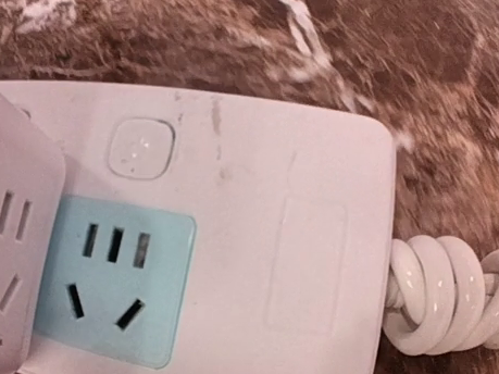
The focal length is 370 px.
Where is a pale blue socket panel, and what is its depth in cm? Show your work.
Location: (110, 284)
Opposite edges: (99, 355), (129, 204)
Span in pixels = sqrt((129 - 99)^2 + (355 - 204)^2) = 154 px
Real span: about 3.2 cm
Distance = focal length * real span / span in pixels = 370 * 3.2 / 154 = 7.7 cm
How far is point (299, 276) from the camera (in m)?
0.073
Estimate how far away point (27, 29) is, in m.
0.136
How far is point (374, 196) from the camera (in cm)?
7.5
